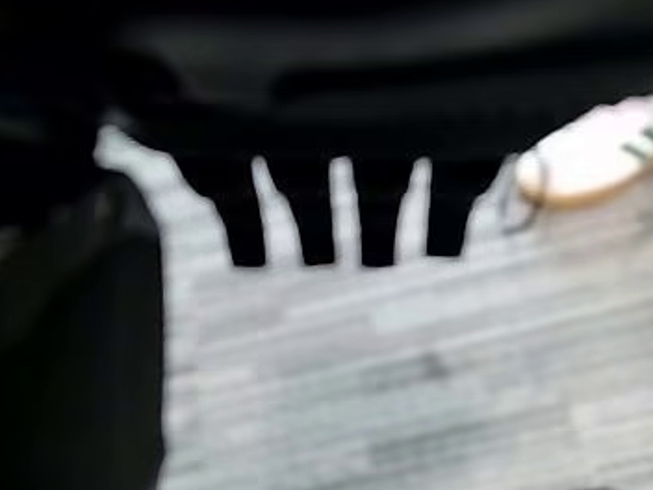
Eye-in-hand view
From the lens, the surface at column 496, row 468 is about 50.1 cm away.
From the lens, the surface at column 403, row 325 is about 59.0 cm away.
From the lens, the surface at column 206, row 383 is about 61.4 cm away.
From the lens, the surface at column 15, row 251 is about 6.4 cm away.
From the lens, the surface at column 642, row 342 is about 51.7 cm away.
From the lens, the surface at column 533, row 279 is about 57.7 cm away.
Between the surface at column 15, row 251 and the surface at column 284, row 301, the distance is 57.8 cm.
